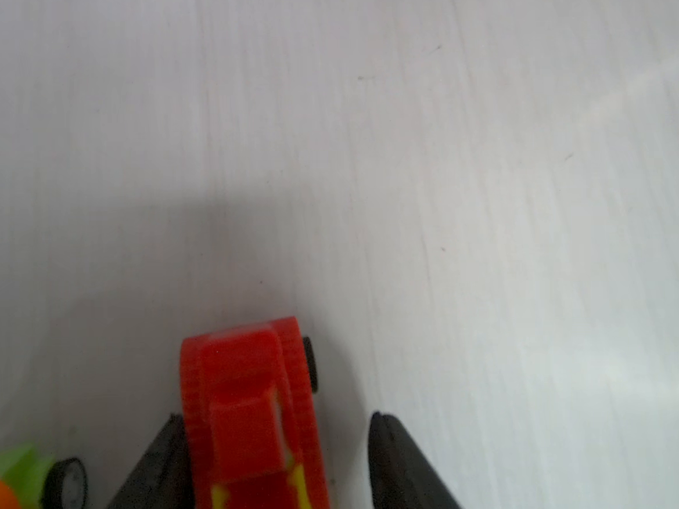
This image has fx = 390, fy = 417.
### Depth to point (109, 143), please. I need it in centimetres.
about 10.3 cm

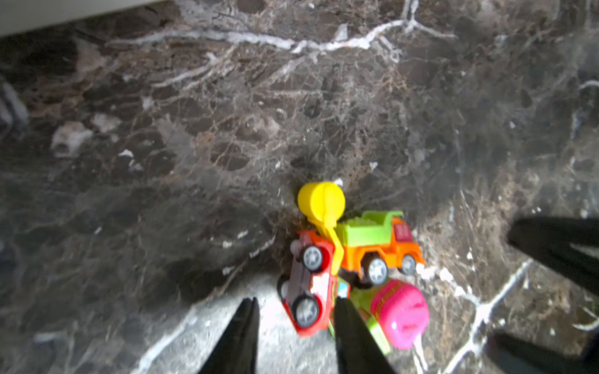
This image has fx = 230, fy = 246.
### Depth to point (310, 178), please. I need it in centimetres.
about 14.2 cm

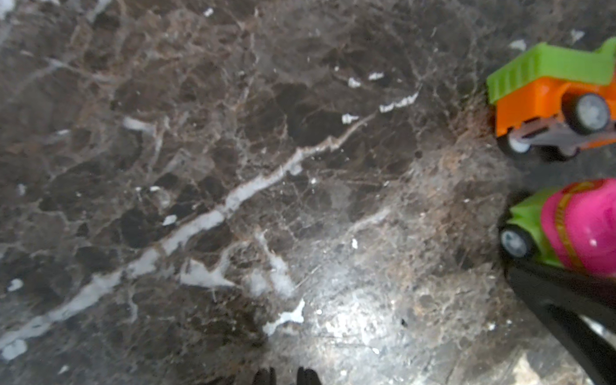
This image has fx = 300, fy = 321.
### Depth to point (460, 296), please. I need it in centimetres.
about 12.9 cm

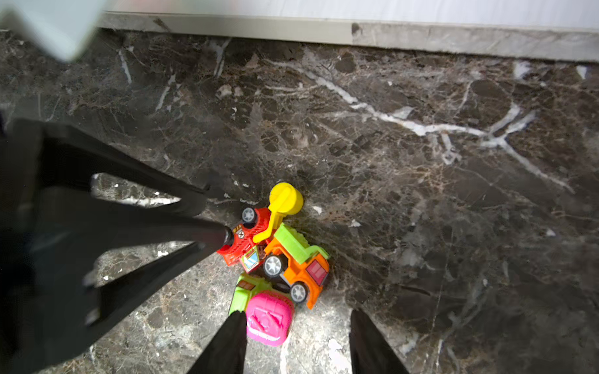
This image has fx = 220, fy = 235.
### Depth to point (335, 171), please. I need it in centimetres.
about 17.2 cm

